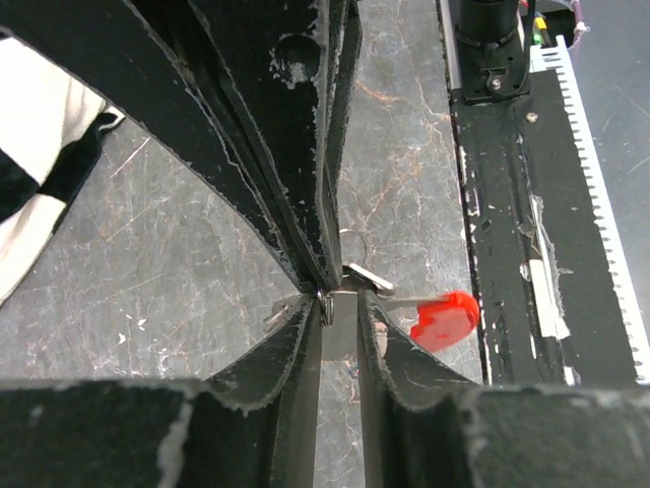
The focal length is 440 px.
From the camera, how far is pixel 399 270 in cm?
41.4

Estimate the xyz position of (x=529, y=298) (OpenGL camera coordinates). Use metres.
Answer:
(0.179, -0.048, -0.375)

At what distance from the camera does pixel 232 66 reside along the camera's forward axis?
0.07 metres

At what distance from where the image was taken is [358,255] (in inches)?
16.96

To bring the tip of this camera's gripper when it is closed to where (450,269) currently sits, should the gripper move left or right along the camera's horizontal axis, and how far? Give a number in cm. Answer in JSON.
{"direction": "right", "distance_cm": 11.2}

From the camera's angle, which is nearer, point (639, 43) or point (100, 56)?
point (100, 56)

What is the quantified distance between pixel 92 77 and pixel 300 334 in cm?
6.7

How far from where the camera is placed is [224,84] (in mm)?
76

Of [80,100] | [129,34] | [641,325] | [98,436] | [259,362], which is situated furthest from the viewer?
[80,100]

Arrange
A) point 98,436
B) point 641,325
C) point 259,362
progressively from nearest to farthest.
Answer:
point 98,436
point 259,362
point 641,325

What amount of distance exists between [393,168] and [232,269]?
19.9 cm

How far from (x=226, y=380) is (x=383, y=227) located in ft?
1.21

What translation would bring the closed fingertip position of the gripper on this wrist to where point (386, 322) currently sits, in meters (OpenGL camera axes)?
(0.011, -0.001, 0.035)

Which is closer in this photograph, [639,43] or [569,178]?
[569,178]

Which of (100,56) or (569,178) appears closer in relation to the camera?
(100,56)

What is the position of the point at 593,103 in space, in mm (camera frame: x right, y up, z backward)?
(277, 145, -436)

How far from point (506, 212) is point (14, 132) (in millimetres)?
526

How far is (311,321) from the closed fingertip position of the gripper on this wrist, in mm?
32

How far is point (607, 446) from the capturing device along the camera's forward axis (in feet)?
0.10

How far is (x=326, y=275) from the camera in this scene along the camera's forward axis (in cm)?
12.5

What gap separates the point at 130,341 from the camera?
17.76 inches

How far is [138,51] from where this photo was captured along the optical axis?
65 millimetres

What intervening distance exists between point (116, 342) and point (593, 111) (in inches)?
21.26

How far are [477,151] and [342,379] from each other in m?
0.26

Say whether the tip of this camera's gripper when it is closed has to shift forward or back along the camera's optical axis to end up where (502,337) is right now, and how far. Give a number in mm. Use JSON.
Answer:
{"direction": "forward", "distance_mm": 219}

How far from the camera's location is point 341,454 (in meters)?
0.36

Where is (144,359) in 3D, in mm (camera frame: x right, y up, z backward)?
(-177, -114, -439)
